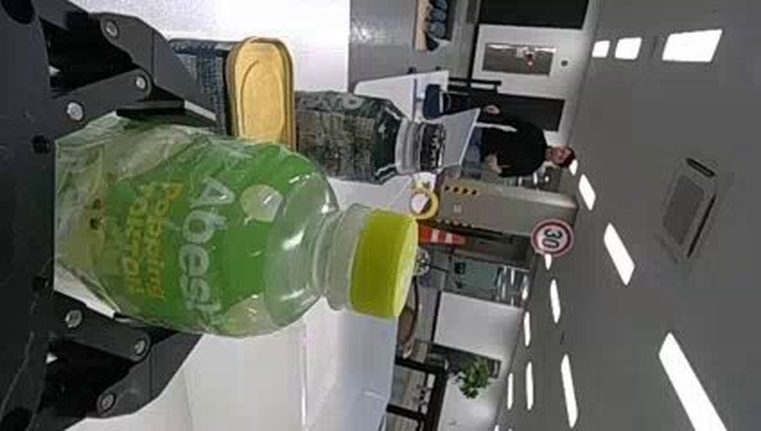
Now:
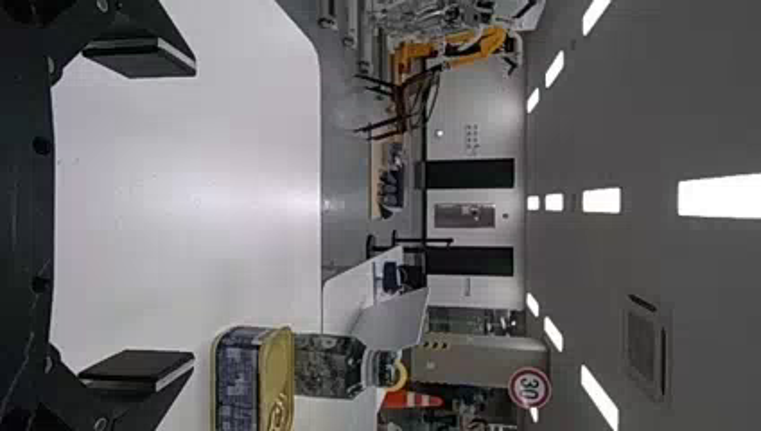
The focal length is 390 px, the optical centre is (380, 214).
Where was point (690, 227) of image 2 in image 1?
out of view
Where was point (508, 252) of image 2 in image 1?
[558, 105]
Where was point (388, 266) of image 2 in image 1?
[431, 88]
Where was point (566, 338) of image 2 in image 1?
[598, 197]
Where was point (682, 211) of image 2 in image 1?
out of view
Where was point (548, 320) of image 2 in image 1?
[584, 178]
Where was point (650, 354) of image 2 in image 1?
[689, 219]
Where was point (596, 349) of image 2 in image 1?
[631, 209]
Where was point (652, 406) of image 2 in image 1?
[671, 266]
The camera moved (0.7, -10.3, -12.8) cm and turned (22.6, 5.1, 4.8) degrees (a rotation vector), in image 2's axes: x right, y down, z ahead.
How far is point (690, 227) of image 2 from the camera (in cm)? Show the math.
Same point in image 1: out of view, so can't triangulate
Depth by eye: about 296.1 cm
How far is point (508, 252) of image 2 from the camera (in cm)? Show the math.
Same point in image 1: (558, 105)
Lens distortion: small
Without the rotation = (558, 105) rotated by (-22.6, -5.1, -4.8) degrees = (509, 251)
Parallax in x = 509 - 508 = 1 px, too small to triangulate
Depth by eye: about 1065.8 cm
